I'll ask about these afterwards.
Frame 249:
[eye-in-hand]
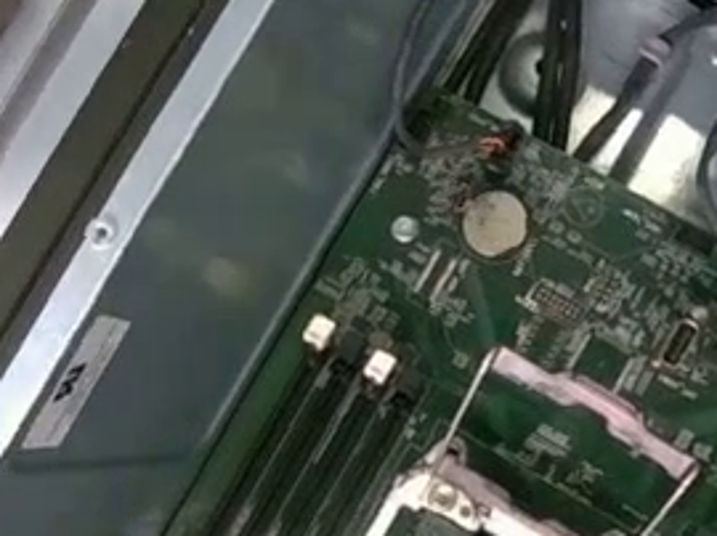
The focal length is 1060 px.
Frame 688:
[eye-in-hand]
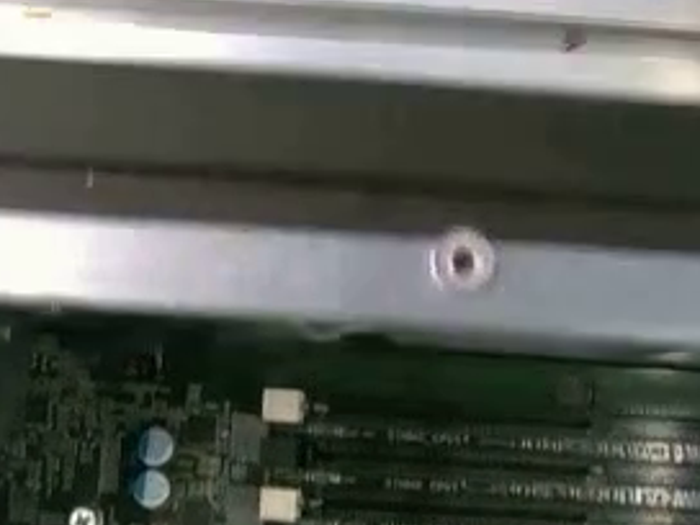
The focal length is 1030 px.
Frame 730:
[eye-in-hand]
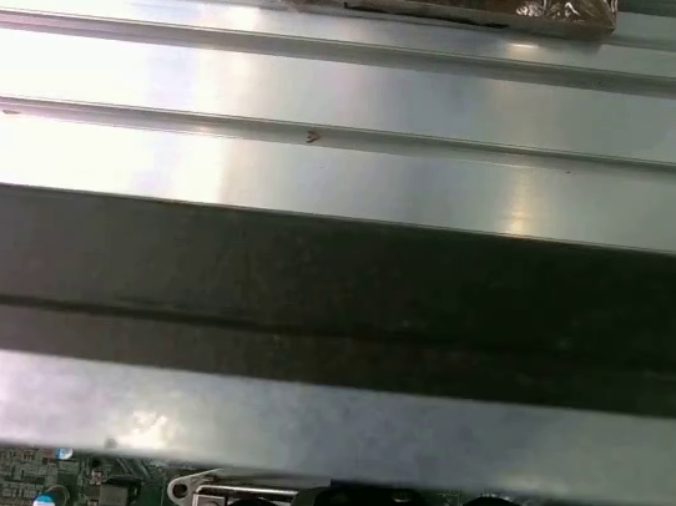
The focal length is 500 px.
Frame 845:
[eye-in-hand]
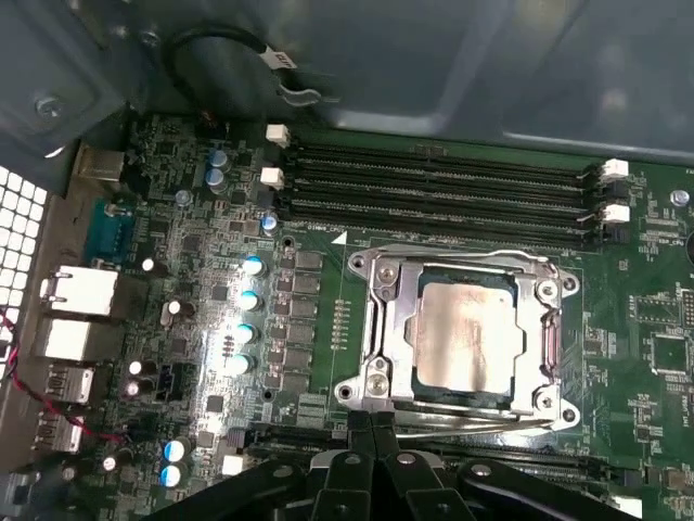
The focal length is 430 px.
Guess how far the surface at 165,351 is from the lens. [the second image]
Approx. 222 millimeters

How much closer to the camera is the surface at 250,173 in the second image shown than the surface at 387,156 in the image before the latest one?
142 millimeters

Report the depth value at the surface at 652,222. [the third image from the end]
Approx. 81 millimeters

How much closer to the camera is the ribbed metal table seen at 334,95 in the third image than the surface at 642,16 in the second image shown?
50 millimeters

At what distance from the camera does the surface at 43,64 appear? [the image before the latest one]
Approx. 218 millimeters

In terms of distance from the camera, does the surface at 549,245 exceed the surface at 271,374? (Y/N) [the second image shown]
N

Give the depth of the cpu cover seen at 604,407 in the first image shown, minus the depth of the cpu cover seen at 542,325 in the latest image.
82 millimeters

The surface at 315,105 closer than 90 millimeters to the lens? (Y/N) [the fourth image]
N

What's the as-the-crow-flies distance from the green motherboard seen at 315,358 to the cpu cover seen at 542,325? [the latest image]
Approx. 97 millimeters

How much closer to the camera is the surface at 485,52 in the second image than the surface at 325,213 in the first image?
46 millimeters

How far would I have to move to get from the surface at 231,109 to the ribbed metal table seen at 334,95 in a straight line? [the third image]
Approx. 46 millimeters

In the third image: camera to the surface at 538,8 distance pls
Approx. 219 millimeters

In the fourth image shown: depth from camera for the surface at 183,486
Approx. 172 millimeters

